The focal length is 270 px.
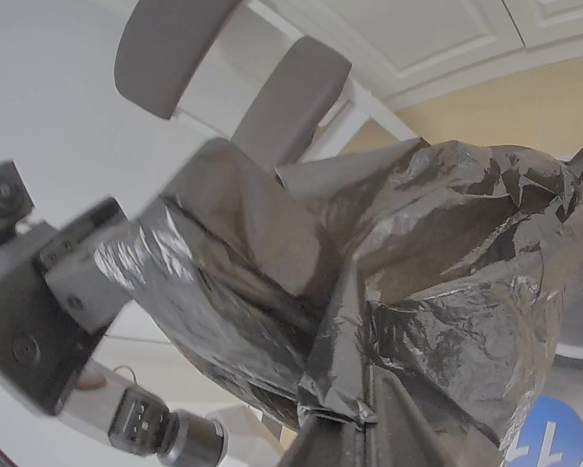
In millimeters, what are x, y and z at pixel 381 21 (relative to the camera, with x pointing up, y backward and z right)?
(502, -523, 186)

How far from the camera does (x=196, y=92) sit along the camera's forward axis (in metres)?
0.880

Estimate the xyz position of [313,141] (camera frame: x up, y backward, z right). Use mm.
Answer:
(137, -400, 30)

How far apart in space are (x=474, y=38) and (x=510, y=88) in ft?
0.543

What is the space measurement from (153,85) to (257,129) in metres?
0.325

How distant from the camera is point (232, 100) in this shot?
3.067 feet

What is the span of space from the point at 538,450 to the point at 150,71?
3.040 feet

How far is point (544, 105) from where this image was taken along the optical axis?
1.351 feet

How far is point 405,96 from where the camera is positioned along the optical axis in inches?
29.65

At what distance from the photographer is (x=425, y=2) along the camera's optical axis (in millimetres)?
426

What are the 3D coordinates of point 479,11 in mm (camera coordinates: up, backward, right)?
(476, -384, 364)

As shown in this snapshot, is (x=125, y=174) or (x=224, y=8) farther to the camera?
(x=125, y=174)

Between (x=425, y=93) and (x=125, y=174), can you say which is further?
(x=125, y=174)

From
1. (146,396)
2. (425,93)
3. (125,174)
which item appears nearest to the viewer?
(146,396)

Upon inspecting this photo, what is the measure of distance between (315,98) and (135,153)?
0.762 meters

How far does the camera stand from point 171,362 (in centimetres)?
101.0

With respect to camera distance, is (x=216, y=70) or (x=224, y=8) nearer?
(x=224, y=8)

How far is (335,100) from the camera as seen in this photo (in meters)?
0.336

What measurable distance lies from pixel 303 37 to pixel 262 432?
0.740m

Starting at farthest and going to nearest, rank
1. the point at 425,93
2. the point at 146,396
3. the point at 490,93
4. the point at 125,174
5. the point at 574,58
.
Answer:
1. the point at 125,174
2. the point at 425,93
3. the point at 490,93
4. the point at 574,58
5. the point at 146,396

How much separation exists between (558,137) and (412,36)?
0.414m

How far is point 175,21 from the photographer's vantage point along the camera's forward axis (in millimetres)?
517

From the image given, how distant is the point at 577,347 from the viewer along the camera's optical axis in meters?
0.158
